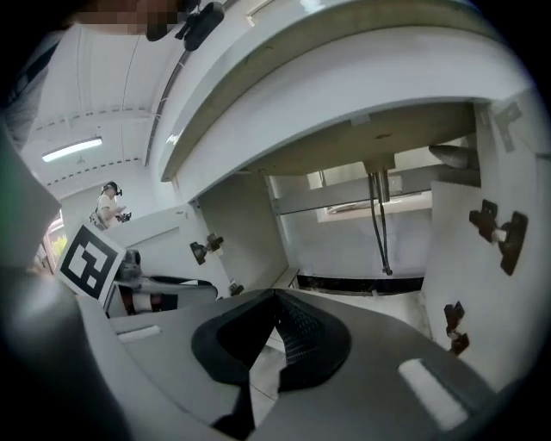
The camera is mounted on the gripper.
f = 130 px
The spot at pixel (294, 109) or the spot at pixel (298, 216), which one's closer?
The spot at pixel (294, 109).
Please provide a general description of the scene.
A gripper with dark jaws is positioned in front of an open, white cabinet, with thin hoses hanging down inside it. Metal hinges are visible on the sides of the cabinet, and a black-and-white square marker is at the left. A person stands in the background of a bright room with a white ceiling.
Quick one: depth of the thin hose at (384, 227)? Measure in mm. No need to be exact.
386 mm.
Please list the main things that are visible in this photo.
The photo shows a gripper, an open cabinet, hinges, hanging hoses, a black-and-white marker, a ceiling light and a person.
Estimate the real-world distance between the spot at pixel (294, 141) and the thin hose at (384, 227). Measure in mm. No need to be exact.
451 mm.
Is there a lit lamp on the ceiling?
Yes, a lit lamp is on the ceiling.
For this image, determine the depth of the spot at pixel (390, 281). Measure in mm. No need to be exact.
490 mm.
